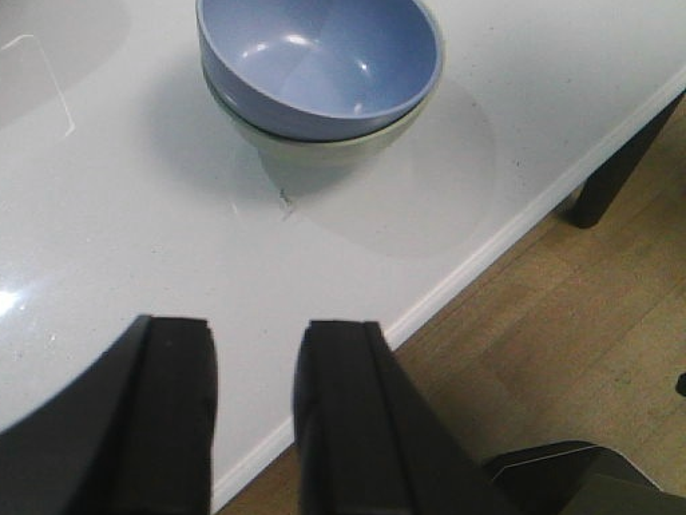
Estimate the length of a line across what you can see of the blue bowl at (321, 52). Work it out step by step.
Physical size ≈ 13.3 cm
Opposite edges: (199, 43), (440, 43)
Size in the image = 440 - 199 = 241 px
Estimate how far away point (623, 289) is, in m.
1.145
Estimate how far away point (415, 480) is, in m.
0.075
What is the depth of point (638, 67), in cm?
41.8
